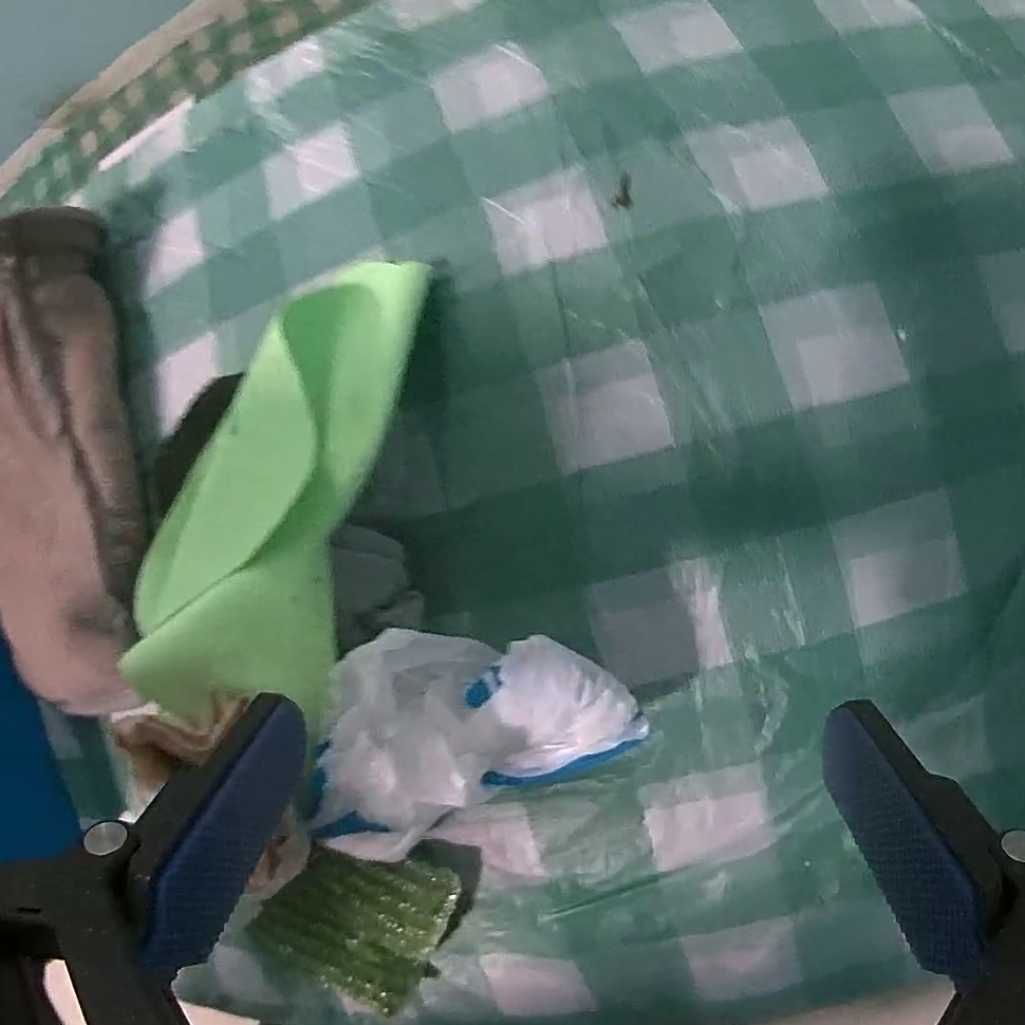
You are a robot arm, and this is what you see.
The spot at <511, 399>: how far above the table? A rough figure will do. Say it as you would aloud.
Zero inches

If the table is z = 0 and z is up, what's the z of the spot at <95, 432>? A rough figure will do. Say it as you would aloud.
One inch

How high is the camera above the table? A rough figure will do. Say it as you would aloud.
Seven inches

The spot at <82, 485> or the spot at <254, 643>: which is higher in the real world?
The spot at <254, 643>

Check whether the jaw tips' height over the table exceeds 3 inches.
No

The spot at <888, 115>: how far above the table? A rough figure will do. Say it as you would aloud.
Zero inches

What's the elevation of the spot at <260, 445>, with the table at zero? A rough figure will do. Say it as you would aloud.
Two inches

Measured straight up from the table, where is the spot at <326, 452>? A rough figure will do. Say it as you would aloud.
Two inches

